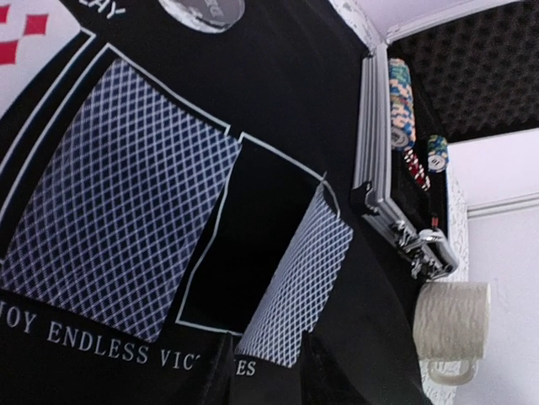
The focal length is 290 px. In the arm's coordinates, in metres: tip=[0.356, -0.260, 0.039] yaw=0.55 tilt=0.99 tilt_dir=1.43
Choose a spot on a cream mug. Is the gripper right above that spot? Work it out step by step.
Cream mug: at (451, 310)
Where the gripper would land: (267, 344)
Offset right in the picture ≈ 0.248 m
Offset up in the picture ≈ -0.026 m, after correcting for the viewing angle (in raw pixels, the point is above the landing spot)
Picture right, in the arm's axes = (cos(yaw), sin(yaw)) = (cos(0.55), sin(0.55)) = (0.853, 0.523)
Picture up, in the arm's axes = (-sin(yaw), cos(yaw)) = (-0.523, 0.853)
Move = offset right * picture right + offset up * picture up = 0.248 * (0.853, 0.523) + (-0.026) * (-0.523, 0.853) = (0.225, 0.108) m
Target = tip + move = (0.356, -0.260) + (0.225, 0.108) = (0.581, -0.152) m
Distance to move = sqrt(0.225^2 + 0.108^2) = 0.250 m
Lined up (within 0.02 m)? 0.250 >= 0.02, so no
